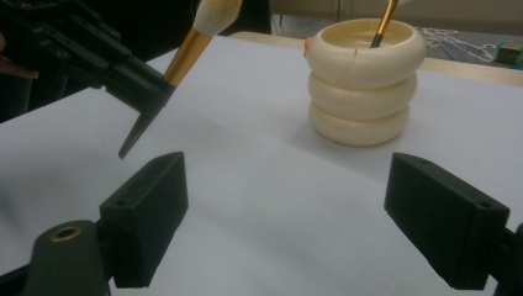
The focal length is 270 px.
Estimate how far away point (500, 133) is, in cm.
25.9
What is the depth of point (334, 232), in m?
0.205
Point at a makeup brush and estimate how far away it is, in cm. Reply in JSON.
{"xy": [378, 33], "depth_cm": 25.6}
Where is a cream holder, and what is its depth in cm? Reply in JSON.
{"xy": [362, 78], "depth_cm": 22.0}
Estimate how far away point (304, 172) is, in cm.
25.8
